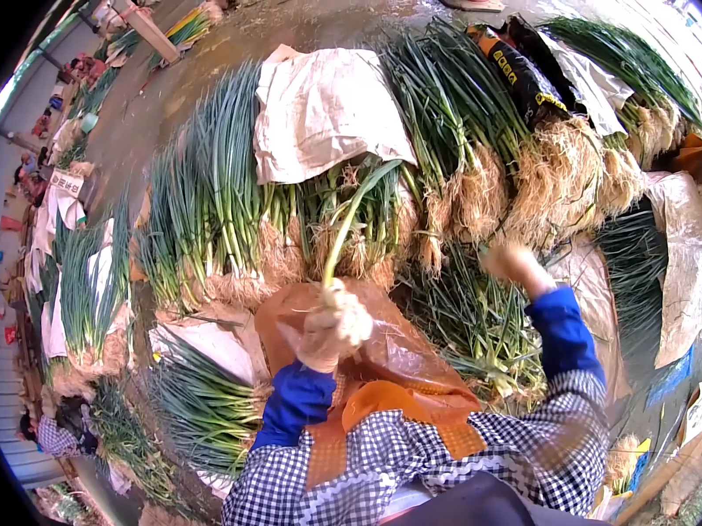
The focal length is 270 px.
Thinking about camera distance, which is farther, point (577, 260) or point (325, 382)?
point (577, 260)

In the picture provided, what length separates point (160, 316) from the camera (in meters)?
0.886

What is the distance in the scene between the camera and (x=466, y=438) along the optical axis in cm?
23.7

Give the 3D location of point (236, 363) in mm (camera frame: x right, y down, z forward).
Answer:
(-441, 378, 907)

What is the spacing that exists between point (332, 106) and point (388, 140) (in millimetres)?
176

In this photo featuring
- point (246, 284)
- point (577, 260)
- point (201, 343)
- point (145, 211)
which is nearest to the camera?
point (246, 284)

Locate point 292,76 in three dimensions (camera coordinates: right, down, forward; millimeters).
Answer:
(-188, -555, 653)

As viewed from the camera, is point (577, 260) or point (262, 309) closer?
point (262, 309)

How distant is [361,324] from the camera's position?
335 millimetres

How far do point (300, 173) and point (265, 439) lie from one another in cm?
52.9

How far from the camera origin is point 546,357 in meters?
0.359

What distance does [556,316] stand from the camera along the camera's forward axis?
345mm

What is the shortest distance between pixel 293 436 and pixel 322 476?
16.2 cm

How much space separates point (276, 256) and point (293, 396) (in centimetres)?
34.7

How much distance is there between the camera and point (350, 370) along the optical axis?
0.560 m

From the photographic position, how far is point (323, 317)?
33.7cm

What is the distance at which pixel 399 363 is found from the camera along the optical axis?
502mm

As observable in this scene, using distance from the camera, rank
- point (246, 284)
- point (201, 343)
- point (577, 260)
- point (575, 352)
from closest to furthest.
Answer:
1. point (575, 352)
2. point (246, 284)
3. point (577, 260)
4. point (201, 343)

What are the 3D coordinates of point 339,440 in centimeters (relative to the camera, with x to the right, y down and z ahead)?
(-1.7, 20.9, 26.7)

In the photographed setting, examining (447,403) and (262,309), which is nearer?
(447,403)

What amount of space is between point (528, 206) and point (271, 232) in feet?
1.944

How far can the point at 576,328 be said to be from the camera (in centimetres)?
32.2

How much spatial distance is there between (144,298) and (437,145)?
154.8cm
